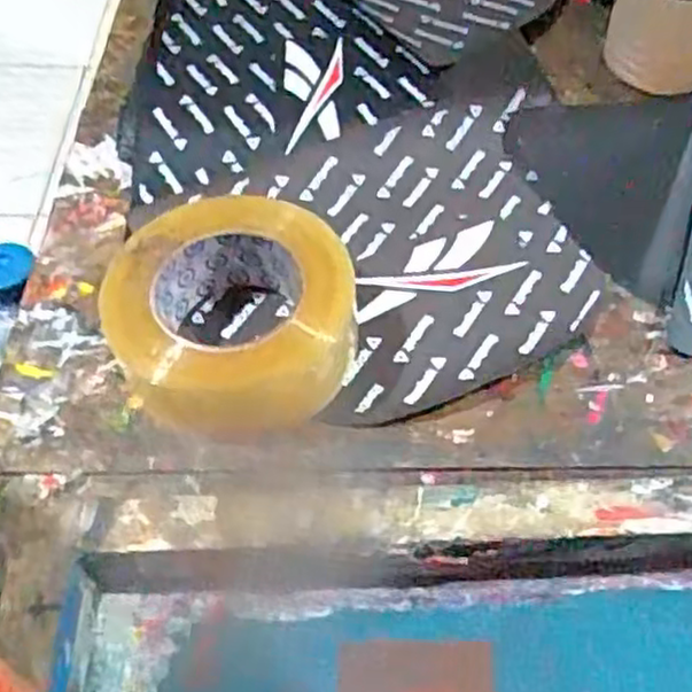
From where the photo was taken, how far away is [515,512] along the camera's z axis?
38.1 cm

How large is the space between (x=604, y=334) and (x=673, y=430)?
0.07 m

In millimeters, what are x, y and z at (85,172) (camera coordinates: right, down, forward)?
(-176, -118, 578)

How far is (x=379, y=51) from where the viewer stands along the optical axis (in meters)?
0.61

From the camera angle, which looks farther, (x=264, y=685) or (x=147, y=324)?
(x=147, y=324)

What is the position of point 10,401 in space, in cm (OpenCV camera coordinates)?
(-18.5, 3.1, 47.5)

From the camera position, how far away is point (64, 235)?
1.793 feet

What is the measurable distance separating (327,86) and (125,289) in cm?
22.6

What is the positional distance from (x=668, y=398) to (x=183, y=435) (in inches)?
10.57

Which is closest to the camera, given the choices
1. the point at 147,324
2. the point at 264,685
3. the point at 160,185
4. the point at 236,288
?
the point at 264,685

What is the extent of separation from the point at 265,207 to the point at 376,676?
0.26 metres

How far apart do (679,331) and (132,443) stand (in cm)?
31.6

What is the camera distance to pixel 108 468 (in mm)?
449

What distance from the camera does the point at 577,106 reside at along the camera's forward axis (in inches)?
23.18

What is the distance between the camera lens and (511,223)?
537 millimetres

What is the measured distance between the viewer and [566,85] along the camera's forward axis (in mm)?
595

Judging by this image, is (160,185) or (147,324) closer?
(147,324)

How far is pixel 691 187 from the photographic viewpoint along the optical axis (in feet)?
1.75

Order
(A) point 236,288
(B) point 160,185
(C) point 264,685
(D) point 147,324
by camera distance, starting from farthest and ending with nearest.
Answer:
(B) point 160,185 → (A) point 236,288 → (D) point 147,324 → (C) point 264,685

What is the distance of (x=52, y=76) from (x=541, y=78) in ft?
4.60

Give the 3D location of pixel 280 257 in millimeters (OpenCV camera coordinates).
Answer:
(-37, -51, 484)

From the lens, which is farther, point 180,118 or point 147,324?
point 180,118

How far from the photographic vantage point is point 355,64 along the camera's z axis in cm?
59.8
